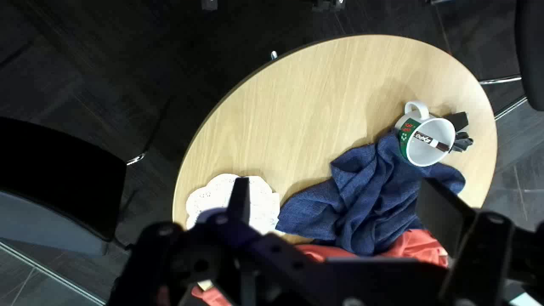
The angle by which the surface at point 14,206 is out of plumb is 68 deg.
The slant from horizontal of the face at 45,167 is 88 deg.
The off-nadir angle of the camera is 30 deg.
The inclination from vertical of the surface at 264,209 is 77 deg.
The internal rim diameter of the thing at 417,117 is 10.8 cm.
